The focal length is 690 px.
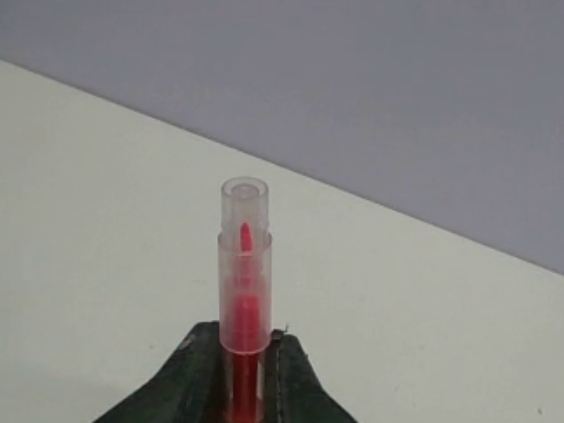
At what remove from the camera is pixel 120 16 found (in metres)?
0.51

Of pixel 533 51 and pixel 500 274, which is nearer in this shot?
pixel 533 51

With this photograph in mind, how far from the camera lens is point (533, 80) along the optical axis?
1.524ft

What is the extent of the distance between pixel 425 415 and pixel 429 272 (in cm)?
12.8

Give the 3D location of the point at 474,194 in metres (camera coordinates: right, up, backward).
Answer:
(0.149, 0.013, -0.533)

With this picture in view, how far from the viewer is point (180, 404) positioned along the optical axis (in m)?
0.10

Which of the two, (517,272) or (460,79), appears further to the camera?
(517,272)

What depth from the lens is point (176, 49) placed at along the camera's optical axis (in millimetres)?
512

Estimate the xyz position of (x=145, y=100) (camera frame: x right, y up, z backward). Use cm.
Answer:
(-10.8, 8.7, -54.9)

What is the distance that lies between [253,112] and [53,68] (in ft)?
0.54

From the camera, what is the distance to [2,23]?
20.99 inches

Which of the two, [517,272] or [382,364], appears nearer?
[382,364]

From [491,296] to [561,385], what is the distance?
0.08 metres

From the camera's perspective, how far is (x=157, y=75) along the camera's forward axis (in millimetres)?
530

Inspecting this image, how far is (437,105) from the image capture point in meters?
0.49

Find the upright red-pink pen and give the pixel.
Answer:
(244, 275)

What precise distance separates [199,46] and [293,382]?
429mm

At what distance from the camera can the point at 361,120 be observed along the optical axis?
51.5 cm
